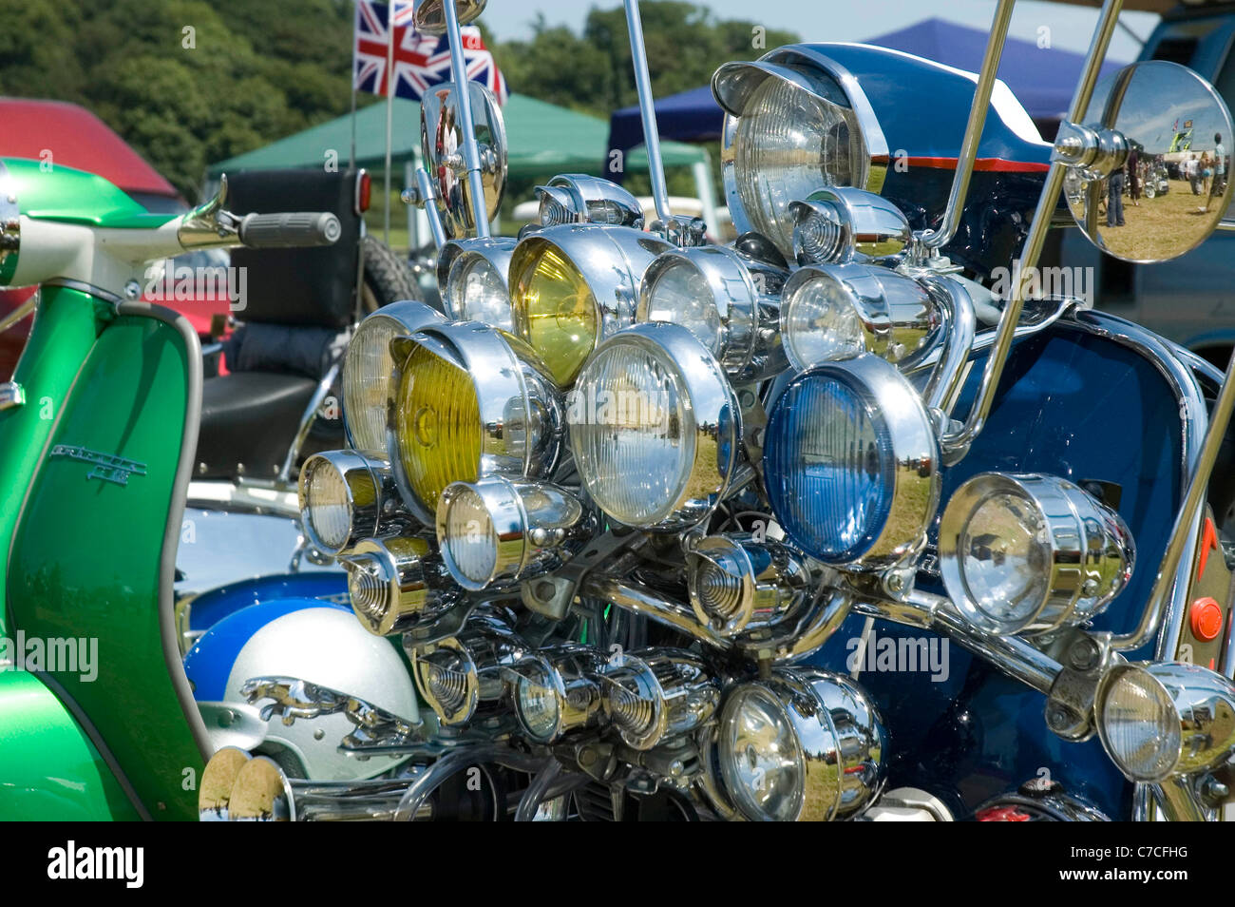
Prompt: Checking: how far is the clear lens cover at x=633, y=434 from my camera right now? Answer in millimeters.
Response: Roughly 1542 millimeters.

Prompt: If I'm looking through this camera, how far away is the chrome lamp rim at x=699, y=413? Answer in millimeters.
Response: Roughly 1496 millimeters.

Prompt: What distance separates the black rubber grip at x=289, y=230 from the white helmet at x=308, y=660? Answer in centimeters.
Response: Roughly 45.4 centimeters.

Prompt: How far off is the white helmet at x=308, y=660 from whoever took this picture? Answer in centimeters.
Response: Roughly 212.4 centimeters.

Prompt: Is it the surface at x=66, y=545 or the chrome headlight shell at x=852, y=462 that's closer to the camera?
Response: The chrome headlight shell at x=852, y=462.

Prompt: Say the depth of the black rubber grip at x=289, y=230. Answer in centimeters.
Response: Roughly 212.0 centimeters.

